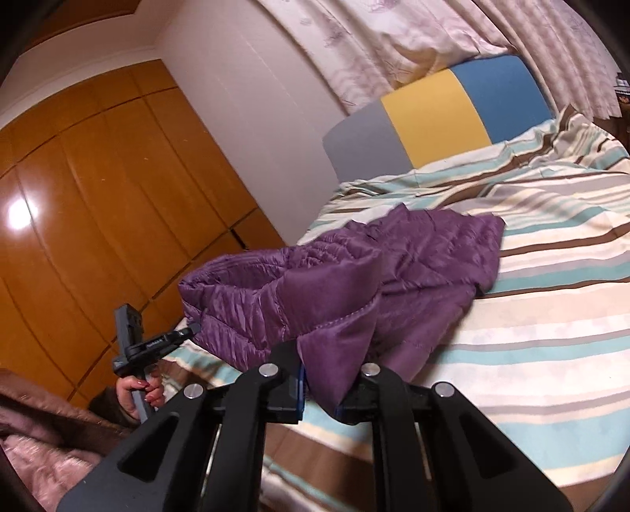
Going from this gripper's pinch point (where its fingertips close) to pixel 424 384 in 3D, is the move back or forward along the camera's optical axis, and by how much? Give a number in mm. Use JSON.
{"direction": "forward", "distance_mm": 80}

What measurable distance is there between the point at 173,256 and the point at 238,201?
710 mm

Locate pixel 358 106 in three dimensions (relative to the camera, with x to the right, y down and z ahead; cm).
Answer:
(23.7, -86.2, 111.1)

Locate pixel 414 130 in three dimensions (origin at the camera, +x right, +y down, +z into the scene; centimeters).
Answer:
(43.5, -58.1, 87.6)

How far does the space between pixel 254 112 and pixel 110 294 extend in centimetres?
154.5

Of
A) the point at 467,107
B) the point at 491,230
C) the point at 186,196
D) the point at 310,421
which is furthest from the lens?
the point at 186,196

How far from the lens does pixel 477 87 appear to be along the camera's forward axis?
631 millimetres

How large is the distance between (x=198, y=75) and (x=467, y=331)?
2.327 meters

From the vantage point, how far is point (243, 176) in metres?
1.908

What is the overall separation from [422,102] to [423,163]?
28.2 centimetres

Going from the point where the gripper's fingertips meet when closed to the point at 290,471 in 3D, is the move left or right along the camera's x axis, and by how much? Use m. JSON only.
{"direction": "left", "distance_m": 0.027}

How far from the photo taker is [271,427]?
25.7 cm

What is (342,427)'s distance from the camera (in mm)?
217

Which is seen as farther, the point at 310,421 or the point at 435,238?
the point at 435,238

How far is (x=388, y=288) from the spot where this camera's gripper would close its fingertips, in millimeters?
215

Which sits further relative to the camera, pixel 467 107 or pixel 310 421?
pixel 467 107

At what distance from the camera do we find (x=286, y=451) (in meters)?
0.215

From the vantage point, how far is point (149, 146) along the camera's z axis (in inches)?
50.77

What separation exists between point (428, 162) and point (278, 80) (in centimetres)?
110.9

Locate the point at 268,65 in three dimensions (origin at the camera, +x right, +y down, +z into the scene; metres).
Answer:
(-0.304, -1.307, 1.178)

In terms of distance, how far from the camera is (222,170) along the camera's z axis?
5.809ft

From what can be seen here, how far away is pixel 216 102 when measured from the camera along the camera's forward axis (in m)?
1.530

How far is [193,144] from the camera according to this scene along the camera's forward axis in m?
1.581

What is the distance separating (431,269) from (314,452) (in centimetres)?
27.4

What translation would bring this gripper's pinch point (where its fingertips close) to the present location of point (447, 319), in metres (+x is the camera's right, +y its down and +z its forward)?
(0.136, 0.021, 0.091)

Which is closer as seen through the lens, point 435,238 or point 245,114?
point 435,238

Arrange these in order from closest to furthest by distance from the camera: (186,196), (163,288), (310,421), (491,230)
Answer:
1. (310,421)
2. (491,230)
3. (163,288)
4. (186,196)
